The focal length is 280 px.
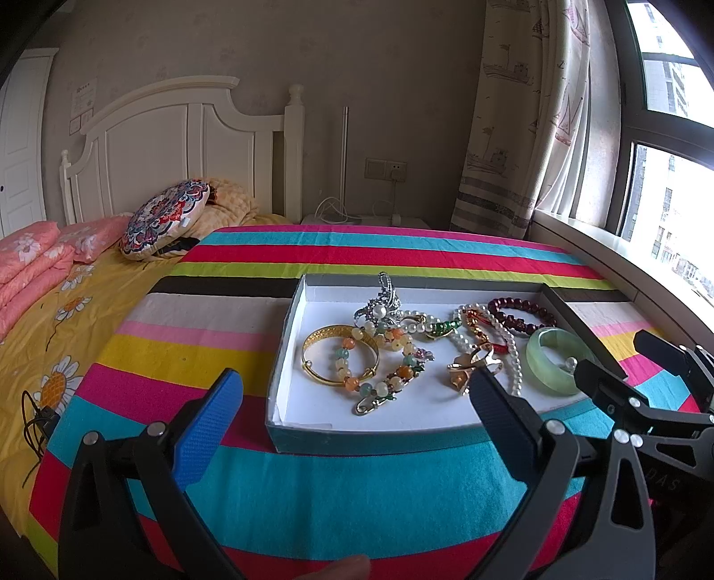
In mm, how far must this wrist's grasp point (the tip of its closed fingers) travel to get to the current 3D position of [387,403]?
64

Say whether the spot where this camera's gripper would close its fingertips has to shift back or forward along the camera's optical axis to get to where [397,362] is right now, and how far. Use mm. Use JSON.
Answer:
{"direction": "forward", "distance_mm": 76}

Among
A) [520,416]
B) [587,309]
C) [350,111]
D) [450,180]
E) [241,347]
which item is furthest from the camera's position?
[450,180]

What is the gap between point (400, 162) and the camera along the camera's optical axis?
1029 millimetres

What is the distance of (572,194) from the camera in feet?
2.063

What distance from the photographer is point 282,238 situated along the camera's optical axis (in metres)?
0.443

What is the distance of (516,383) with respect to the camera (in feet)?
0.611

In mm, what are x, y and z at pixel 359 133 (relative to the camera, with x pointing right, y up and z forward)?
(14, 635, 958)

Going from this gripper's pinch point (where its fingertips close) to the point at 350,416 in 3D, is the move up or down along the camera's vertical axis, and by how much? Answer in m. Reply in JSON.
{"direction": "down", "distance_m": 0.044}

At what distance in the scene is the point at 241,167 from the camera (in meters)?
0.970

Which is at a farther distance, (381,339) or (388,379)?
(381,339)

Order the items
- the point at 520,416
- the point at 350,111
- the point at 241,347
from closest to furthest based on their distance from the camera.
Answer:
the point at 520,416, the point at 241,347, the point at 350,111

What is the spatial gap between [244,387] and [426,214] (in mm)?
1123

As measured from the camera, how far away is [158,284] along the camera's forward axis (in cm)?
29.7

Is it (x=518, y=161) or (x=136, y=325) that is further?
(x=518, y=161)

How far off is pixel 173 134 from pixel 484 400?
1.342 meters

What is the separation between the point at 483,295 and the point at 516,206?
57.4 centimetres

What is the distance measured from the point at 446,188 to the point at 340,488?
1.189 meters

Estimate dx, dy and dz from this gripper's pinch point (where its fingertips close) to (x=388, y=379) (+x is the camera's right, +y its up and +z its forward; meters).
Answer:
(0.023, -0.026, 0.058)

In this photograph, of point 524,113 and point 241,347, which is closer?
point 241,347

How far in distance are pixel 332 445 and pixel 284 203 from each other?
107.1cm

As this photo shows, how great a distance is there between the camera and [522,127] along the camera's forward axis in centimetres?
63.6

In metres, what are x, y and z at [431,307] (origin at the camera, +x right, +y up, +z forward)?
(0.077, -0.014, 0.277)

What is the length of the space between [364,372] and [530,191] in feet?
2.289

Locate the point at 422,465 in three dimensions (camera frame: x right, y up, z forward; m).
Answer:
(0.039, -0.101, 0.137)

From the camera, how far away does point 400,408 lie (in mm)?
173

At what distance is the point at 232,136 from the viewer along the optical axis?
90.1 cm
